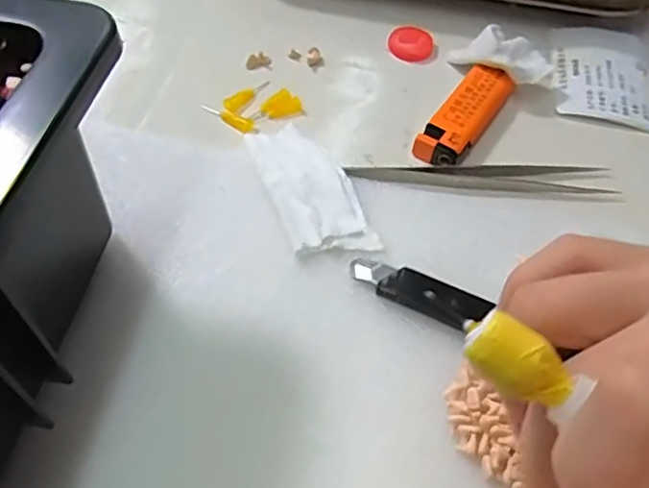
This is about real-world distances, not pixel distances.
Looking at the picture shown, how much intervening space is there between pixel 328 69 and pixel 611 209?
0.534 feet

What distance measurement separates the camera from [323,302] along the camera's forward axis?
0.774ft

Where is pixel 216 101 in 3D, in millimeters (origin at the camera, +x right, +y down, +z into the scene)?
(-56, -74, 303)

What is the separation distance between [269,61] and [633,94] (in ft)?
0.652

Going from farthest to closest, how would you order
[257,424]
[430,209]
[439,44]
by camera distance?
[439,44] > [430,209] > [257,424]

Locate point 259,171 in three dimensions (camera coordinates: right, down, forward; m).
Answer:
(-0.030, -0.033, 0.267)

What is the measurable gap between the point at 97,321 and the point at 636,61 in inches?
12.49

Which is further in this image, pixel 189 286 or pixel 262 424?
pixel 189 286

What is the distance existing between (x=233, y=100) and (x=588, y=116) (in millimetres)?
186

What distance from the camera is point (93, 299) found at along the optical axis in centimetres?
23.1

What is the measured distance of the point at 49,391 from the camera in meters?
0.208

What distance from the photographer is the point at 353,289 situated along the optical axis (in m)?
0.239

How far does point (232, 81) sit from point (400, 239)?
0.435 feet

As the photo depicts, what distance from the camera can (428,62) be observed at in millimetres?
332

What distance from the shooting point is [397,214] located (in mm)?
263

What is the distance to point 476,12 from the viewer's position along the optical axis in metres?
0.349

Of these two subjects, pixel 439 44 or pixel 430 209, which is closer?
pixel 430 209

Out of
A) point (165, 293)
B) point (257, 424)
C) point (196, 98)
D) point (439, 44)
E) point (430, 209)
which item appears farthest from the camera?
point (439, 44)

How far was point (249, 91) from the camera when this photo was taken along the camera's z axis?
0.305 m

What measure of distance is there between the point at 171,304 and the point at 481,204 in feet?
0.484

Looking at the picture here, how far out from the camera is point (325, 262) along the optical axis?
0.801 feet

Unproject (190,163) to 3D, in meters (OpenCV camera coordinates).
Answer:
(-0.063, -0.038, 0.275)
